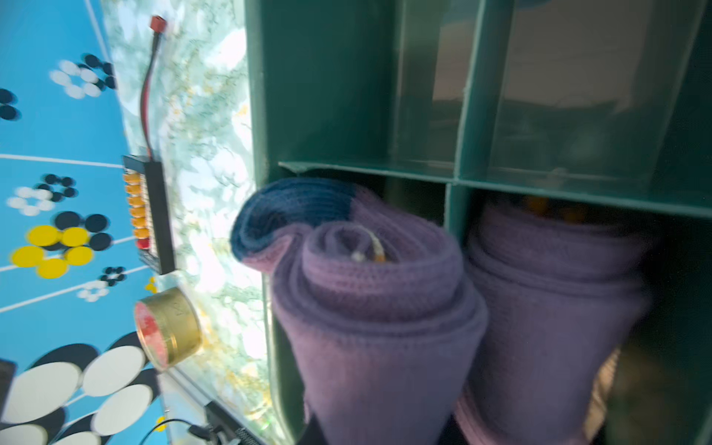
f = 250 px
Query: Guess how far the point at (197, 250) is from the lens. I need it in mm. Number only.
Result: 310
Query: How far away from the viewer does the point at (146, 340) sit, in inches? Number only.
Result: 14
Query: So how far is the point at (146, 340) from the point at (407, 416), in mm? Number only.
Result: 468
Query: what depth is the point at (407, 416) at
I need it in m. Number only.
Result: 0.05
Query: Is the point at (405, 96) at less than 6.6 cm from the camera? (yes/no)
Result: no
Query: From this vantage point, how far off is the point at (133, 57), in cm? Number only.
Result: 30
